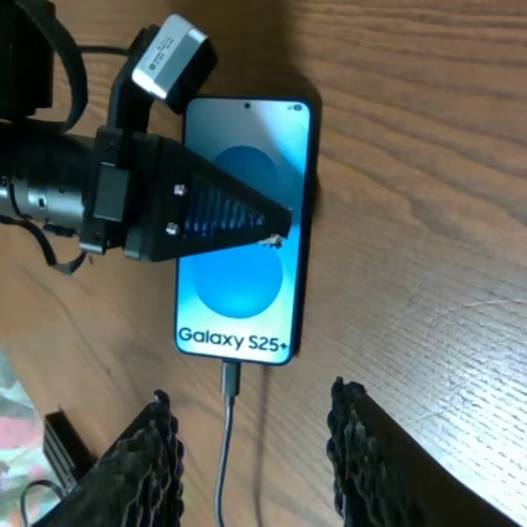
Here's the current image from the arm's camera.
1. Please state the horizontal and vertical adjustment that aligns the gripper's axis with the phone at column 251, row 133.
The gripper should go 0.6 cm right and 2.4 cm up.
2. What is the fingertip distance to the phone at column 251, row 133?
My estimate: 21.2 cm.
